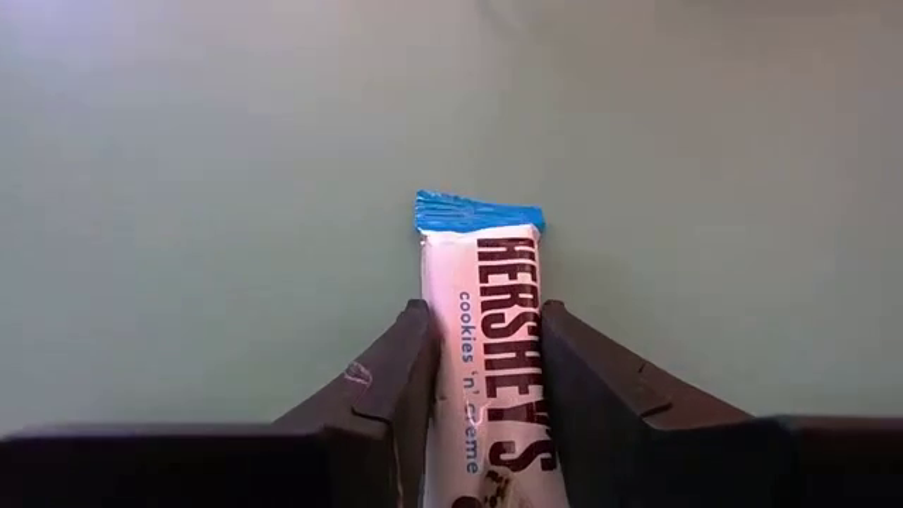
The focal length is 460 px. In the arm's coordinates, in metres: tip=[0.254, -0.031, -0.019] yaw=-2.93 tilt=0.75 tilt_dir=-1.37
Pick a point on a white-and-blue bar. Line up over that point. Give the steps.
White-and-blue bar: at (497, 359)
Where the gripper would land: (494, 332)
Error right in the picture ~ 0.001 m
Error up in the picture ~ -0.006 m
Picture right, in the arm's axes = (cos(yaw), sin(yaw)) = (cos(-2.93), sin(-2.93)) = (-0.978, -0.210)
Picture up, in the arm's axes = (-sin(yaw), cos(yaw)) = (0.210, -0.978)
Move = error right * picture right + error up * picture up = 0.001 * (-0.978, -0.210) + (-0.006) * (0.210, -0.978) = (-0.002, 0.006) m
Target = tip + move = (0.254, -0.031) + (-0.002, 0.006) = (0.252, -0.025) m
Length of the move = sqrt((-0.002)**2 + 0.006**2) = 0.006 m
Lined up before moving (within 0.02 m)? 0.006 < 0.02, so yes
